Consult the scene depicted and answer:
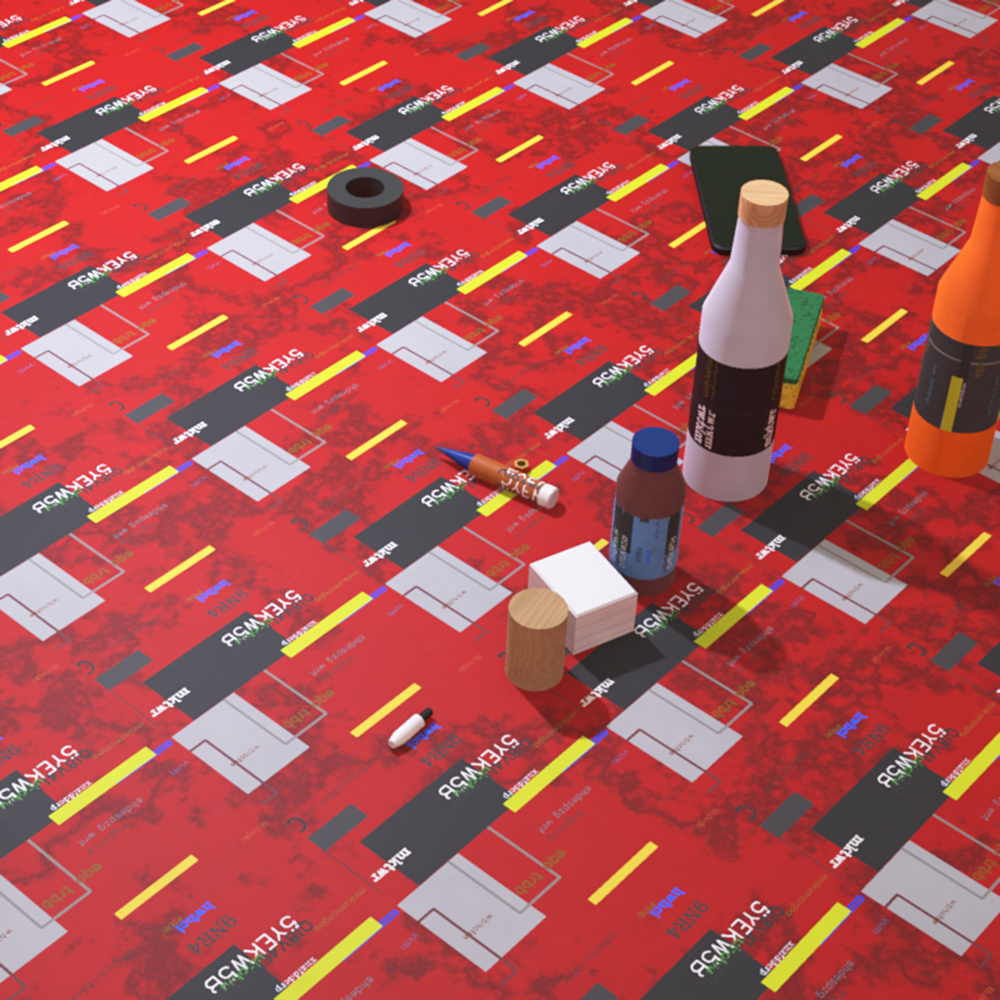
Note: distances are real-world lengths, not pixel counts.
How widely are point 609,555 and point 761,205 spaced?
0.248m

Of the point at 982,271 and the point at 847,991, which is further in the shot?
the point at 982,271

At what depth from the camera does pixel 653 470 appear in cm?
128.7

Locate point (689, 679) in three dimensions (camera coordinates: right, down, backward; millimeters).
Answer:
(119, 113, -1291)

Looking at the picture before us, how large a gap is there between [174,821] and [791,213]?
78.3 centimetres

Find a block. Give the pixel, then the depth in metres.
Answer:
[587, 595], 1.294 metres

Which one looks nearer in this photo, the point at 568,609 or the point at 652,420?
the point at 568,609

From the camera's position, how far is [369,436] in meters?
1.463

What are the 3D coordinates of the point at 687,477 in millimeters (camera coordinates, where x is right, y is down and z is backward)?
(131, -16, -1433)

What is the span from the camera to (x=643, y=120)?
1.812 m

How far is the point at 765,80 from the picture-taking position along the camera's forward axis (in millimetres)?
1875

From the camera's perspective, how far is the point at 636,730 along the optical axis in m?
1.256

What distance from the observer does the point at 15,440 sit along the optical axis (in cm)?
144.5

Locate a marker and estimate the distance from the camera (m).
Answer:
(505, 477), 1.413 m

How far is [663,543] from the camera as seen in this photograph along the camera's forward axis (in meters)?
1.319

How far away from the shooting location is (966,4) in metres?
2.004

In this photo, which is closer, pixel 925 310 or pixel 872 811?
pixel 872 811

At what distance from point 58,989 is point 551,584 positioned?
0.395m

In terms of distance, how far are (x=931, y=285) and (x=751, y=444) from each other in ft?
1.067
